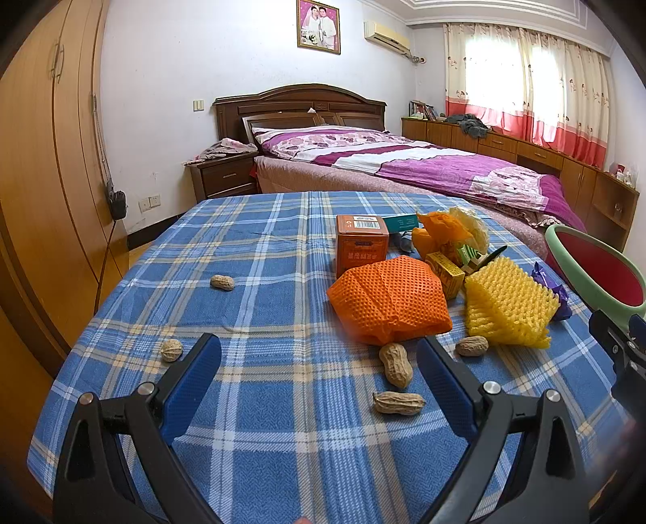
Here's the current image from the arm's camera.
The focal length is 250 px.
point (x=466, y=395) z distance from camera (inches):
2.5
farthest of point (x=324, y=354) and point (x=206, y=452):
point (x=324, y=354)
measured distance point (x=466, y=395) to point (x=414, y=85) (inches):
166.0
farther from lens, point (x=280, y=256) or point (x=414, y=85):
point (x=414, y=85)
